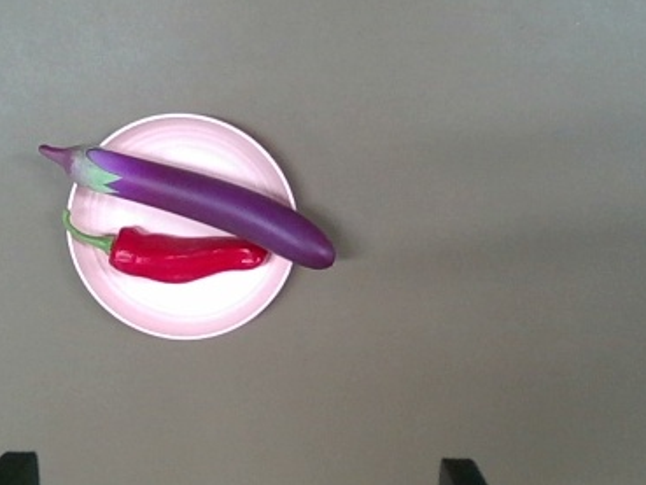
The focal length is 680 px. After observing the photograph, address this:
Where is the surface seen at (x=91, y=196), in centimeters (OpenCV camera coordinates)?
(-20.2, -4.0, 58.1)

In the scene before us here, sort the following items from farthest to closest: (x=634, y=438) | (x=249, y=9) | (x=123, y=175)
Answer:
1. (x=634, y=438)
2. (x=249, y=9)
3. (x=123, y=175)

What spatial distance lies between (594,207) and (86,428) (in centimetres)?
51.4

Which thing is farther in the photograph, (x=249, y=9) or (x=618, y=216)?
(x=618, y=216)

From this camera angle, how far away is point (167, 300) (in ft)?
1.98

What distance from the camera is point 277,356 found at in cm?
63.4

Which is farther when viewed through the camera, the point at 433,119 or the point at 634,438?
the point at 634,438

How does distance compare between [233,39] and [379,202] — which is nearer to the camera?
[233,39]

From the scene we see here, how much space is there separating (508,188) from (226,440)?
35.3 centimetres

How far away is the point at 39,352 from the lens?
0.62m

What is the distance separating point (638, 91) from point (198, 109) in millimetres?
380

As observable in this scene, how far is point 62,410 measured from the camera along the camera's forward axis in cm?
63.2

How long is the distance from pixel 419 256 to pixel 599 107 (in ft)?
0.66

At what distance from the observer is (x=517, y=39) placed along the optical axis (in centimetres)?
58.4

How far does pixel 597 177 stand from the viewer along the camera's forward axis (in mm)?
615

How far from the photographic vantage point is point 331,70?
579mm

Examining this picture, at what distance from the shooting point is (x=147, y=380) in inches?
24.86

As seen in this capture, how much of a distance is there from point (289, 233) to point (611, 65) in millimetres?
313

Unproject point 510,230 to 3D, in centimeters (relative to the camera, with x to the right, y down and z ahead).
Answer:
(16.7, -1.1, 62.1)

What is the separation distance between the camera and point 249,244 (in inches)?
22.78

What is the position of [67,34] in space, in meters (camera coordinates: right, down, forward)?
(-0.215, -0.175, 0.557)

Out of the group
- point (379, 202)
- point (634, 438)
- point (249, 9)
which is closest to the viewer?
point (249, 9)

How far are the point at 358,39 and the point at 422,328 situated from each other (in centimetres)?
26.6
